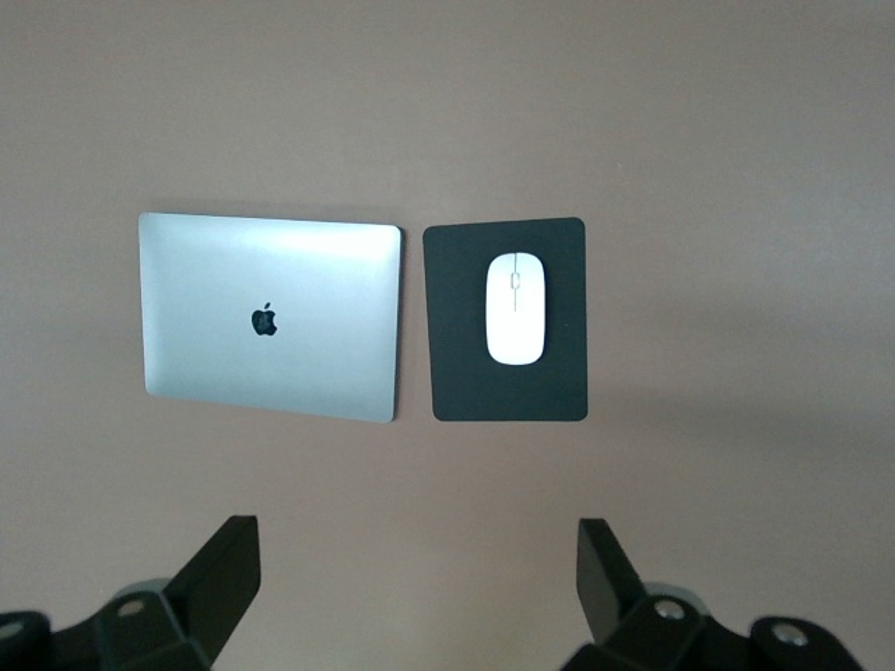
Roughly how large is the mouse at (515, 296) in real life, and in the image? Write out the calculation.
True size: about 11.2 cm
Edges: (515, 253), (515, 364)
Apparent size = 364 - 253 = 111 px
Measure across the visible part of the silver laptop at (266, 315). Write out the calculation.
True size: about 21.0 cm
Edges: (262, 407), (271, 220)
Apparent size = sqrt((271 - 262)^2 + (407 - 220)^2) = 187 px
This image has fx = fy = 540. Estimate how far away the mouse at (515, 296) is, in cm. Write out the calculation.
Depth = focal length * true size / apparent size = 540 * 11.2 / 111 = 54.5 cm
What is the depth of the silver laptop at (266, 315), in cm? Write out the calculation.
Depth = focal length * true size / apparent size = 540 * 21.0 / 187 = 60.6 cm
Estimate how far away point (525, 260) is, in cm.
54.0
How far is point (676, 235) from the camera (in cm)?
52.3
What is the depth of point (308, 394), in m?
0.606
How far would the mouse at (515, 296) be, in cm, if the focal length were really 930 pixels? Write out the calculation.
Depth = focal length * true size / apparent size = 930 * 11.2 / 111 = 93.8 cm
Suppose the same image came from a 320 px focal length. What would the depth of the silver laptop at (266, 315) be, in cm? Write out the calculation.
Depth = focal length * true size / apparent size = 320 * 21.0 / 187 = 35.9 cm
